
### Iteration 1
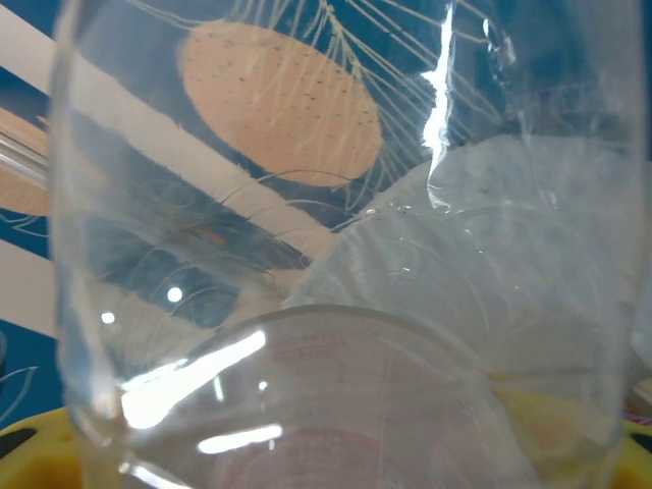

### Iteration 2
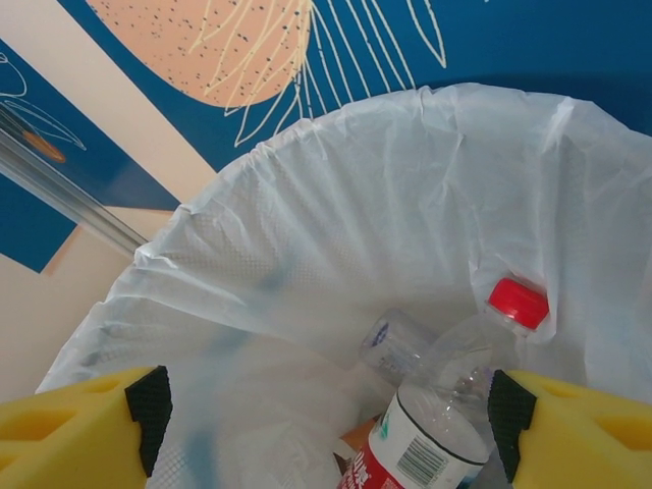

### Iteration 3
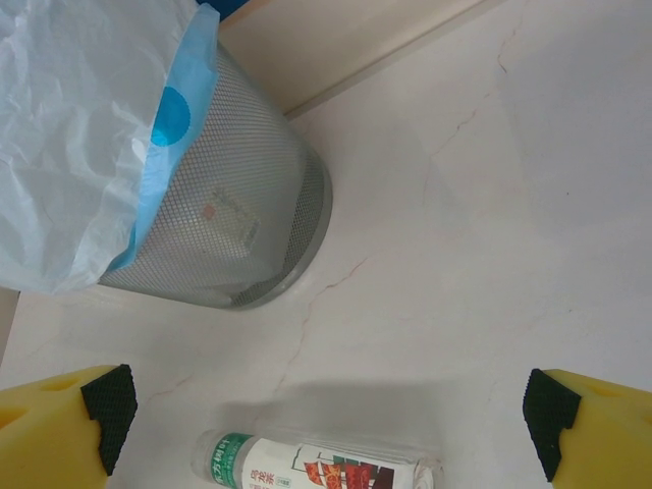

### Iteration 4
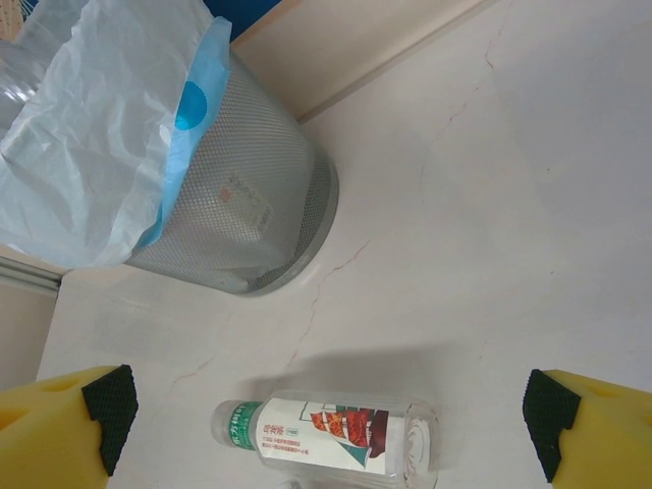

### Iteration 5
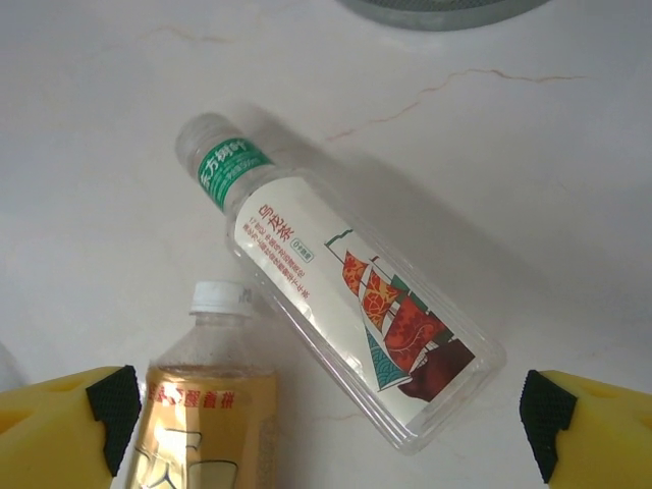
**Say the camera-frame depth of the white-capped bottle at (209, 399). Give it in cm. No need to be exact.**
17 cm

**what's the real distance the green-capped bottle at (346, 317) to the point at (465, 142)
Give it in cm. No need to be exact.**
14 cm

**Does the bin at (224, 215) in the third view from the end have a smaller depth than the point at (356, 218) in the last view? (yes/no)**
No

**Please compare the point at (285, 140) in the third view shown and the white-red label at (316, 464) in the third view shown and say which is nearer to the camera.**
The white-red label at (316, 464) in the third view shown

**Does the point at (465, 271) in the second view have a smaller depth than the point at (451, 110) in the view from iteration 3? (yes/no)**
Yes

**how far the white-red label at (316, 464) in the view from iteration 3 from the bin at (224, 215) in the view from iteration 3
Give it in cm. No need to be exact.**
19 cm

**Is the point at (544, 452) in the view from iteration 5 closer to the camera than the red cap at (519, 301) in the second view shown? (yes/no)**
Yes

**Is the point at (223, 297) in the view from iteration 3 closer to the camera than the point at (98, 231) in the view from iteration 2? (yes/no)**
Yes

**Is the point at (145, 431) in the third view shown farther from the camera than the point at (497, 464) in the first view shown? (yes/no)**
Yes

